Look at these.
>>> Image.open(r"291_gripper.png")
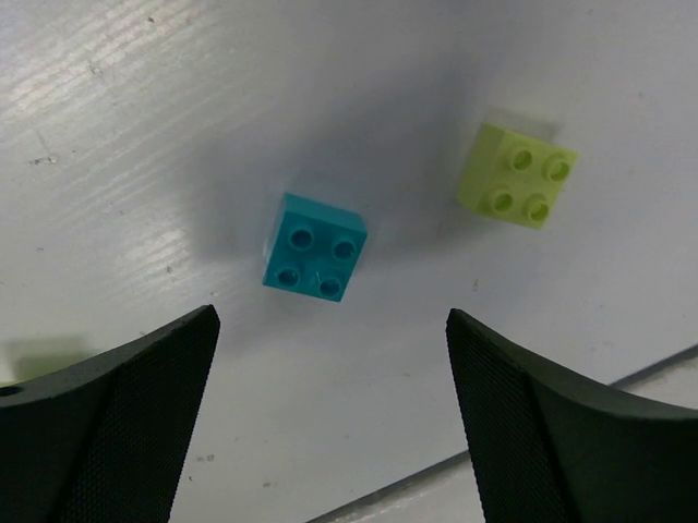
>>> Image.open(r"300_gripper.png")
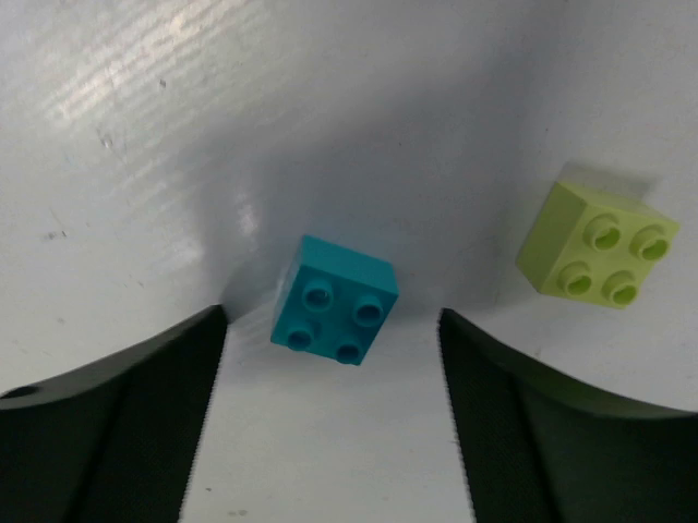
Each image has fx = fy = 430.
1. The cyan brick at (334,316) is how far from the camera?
Around 13.2 centimeters
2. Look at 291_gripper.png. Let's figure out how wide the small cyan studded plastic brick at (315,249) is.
Around 3.1 centimeters
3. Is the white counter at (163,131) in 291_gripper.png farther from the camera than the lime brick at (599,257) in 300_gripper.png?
Yes
